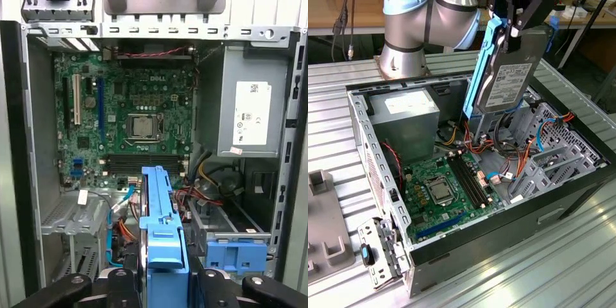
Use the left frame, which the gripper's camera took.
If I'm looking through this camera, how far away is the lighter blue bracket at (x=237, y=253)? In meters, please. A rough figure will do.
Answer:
The lighter blue bracket at (x=237, y=253) sits about 0.34 meters away.
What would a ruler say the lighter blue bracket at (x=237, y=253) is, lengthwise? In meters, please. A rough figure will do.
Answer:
Probably 0.08 meters.
